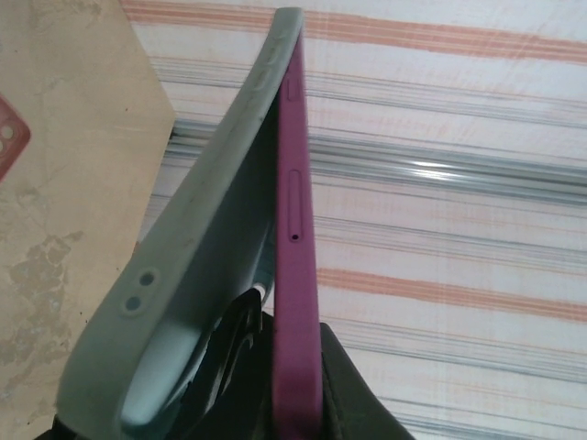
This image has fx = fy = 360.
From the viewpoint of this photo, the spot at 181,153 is 772 millimeters away.
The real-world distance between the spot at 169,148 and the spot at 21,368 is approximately 486 millimeters.
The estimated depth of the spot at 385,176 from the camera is 751 millimeters.
